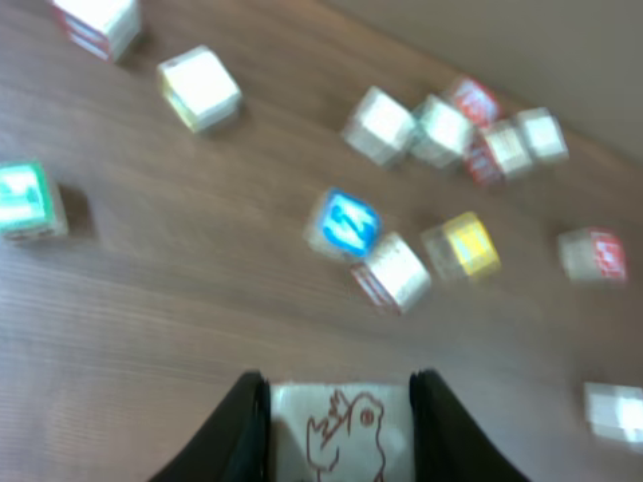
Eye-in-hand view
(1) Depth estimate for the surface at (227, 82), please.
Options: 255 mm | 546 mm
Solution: 255 mm
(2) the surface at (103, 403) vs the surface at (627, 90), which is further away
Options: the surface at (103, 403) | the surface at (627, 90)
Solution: the surface at (627, 90)
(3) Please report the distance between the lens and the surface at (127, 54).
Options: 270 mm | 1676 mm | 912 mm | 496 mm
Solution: 270 mm
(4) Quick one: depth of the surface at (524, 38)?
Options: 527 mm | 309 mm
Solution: 309 mm
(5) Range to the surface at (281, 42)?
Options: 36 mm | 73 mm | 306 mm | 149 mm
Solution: 306 mm
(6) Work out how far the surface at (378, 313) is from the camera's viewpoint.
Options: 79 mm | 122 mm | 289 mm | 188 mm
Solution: 289 mm
